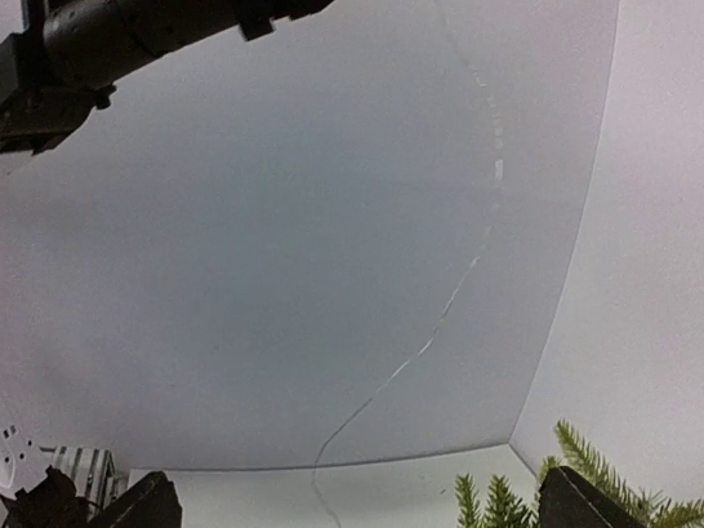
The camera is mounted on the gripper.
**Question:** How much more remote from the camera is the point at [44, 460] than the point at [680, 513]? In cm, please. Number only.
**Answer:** 21.5

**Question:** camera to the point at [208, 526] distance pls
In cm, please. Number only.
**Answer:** 53.0

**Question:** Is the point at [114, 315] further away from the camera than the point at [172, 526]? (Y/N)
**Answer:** Y

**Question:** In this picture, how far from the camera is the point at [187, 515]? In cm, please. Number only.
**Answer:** 53.9

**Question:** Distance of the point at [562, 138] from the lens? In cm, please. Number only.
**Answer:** 62.7

